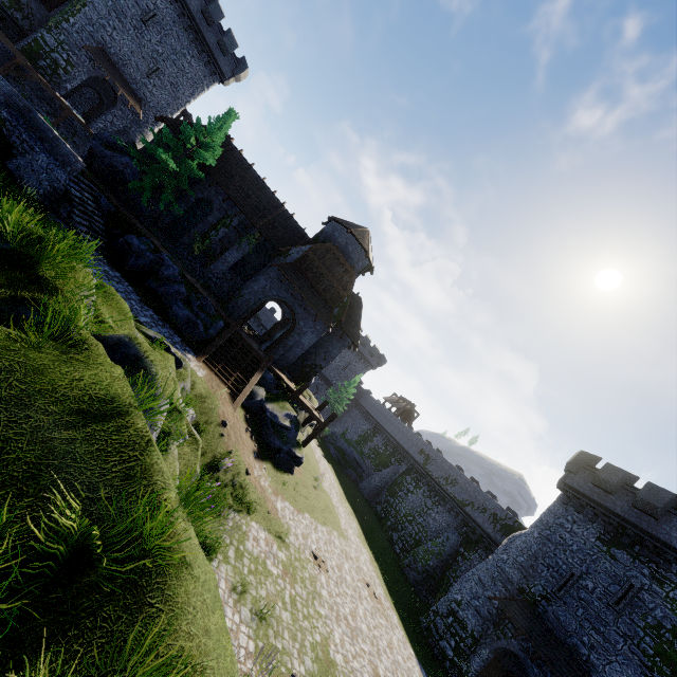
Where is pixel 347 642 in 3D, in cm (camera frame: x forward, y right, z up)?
(1315, 35, -1181)

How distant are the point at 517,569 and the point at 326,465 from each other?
61.8 feet

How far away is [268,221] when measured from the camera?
26.7m

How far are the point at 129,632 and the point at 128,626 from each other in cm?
4

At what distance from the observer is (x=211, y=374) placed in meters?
17.5

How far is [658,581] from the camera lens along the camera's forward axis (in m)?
17.9

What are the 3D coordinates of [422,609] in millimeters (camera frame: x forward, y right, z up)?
(25703, 6386, -20603)

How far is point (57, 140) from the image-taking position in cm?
1545

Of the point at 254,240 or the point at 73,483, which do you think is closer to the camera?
the point at 73,483

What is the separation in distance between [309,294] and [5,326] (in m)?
19.7

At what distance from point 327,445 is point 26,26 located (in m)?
51.0

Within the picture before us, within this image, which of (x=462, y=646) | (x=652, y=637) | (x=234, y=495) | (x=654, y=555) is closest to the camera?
(x=234, y=495)

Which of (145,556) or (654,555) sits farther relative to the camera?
(654,555)

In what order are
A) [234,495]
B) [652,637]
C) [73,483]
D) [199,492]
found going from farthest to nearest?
[652,637] → [234,495] → [199,492] → [73,483]

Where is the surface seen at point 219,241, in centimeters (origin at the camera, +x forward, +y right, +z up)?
(2580, -907, 738)

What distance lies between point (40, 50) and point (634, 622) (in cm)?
5647

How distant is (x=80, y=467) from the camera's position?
149 inches

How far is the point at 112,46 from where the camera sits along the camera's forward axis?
100.0 feet

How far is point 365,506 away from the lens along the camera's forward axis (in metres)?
37.7

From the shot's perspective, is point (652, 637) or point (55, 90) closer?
point (652, 637)

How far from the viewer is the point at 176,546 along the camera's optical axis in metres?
3.94

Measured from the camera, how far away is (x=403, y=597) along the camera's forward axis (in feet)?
80.4

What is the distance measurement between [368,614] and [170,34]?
48717 mm
